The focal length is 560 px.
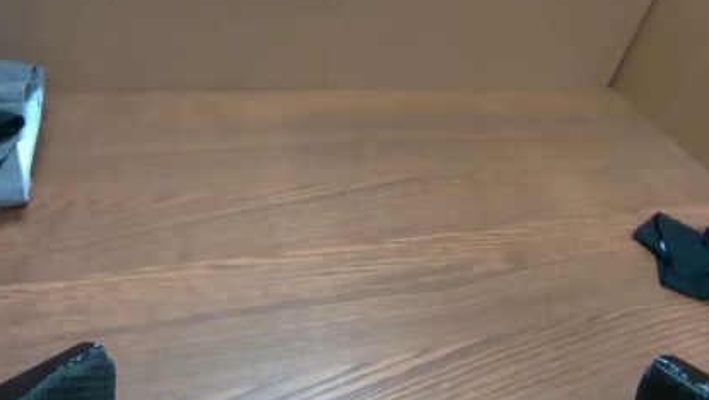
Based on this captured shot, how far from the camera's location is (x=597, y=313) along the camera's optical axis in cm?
70.1

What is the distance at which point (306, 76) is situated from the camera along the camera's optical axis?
3.144 ft

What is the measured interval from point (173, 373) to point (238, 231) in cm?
20.0

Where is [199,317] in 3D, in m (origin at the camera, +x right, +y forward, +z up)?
(-0.163, 0.597, -0.123)

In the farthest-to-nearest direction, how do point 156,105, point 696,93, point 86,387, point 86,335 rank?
point 696,93 → point 156,105 → point 86,335 → point 86,387

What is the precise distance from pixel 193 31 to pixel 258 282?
423mm

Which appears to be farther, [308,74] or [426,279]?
[308,74]

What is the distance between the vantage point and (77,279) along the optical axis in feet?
1.99

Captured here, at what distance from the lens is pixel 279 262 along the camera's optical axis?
2.208ft

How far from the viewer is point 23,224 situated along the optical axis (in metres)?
0.65

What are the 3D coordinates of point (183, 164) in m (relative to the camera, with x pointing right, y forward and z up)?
(-0.234, 0.771, 0.049)

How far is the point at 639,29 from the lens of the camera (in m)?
1.13

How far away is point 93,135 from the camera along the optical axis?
78.4cm

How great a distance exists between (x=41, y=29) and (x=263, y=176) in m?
0.37

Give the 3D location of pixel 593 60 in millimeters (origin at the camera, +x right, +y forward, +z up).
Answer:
(511, 1149, 297)

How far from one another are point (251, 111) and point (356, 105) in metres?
0.18

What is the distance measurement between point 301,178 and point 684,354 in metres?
0.55

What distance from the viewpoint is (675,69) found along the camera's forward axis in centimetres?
106.7

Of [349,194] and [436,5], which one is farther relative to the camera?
[436,5]

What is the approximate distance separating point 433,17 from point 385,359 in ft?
2.01

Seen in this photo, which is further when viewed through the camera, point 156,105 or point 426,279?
point 156,105

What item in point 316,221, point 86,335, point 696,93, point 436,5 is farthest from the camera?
point 696,93

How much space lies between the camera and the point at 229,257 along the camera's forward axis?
0.66 metres
